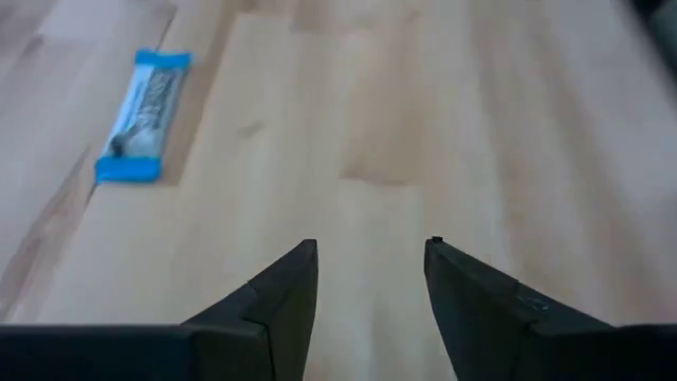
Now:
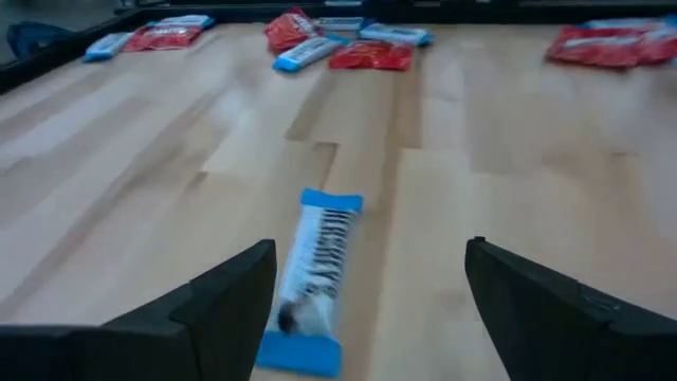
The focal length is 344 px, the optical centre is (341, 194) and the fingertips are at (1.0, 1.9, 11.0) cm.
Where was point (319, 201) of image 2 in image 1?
[152, 60]
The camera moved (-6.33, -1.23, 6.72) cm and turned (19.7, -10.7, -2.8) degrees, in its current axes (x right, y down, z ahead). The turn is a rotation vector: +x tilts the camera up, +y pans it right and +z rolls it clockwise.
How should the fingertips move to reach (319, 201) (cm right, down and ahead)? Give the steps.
Match in image 1: (152, 60)
Lens distortion: small
Without the rotation = (152, 60) rotated by (-19.7, 10.7, 2.8) degrees = (242, 183)
Disparity in x = 242 − 319 = -77 px
Pixels from centre = 242 − 341 = -99 px
Depth = (focal length × move right − pixels from centre × move ahead) / disparity = (344 × (-6.33) − (-99) × 6.72) / (-77) = (-2177.52 − (-665.28)) / (-77) = -1512.24 / (-77) = 19.6 cm
Right of the camera = (x − centre x) × depth / focal length = (319 − 341) × 19.6 / 344 = -1.3 cm
Down from the camera = (y − centre y) × depth / focal length = (201 − 194) × 19.6 / 344 = 0.4 cm
From the fingertips = (right, down, depth) − fingertips = (-1.3, 0.4, 19.6) − (1.0, 1.9, 11.0) = (-2.3, -1.5, 8.6) cm
Would closing now pinch that exact spot? no
